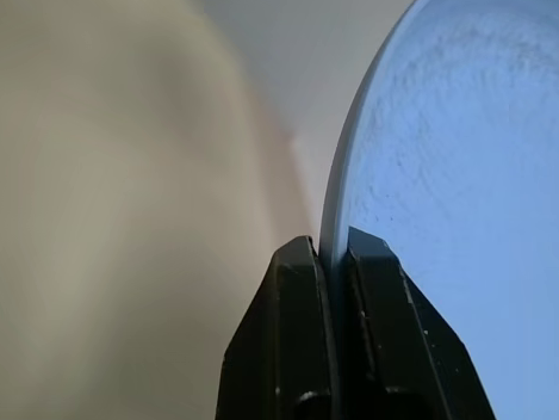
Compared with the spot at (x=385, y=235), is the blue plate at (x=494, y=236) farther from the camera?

Yes.

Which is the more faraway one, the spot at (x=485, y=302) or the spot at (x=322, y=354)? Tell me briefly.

The spot at (x=485, y=302) is deeper.

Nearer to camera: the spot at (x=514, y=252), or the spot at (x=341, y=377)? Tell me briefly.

That's the spot at (x=341, y=377).

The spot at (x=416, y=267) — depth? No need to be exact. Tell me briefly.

122 mm or so.

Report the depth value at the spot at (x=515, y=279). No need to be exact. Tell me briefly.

It's about 140 mm away.

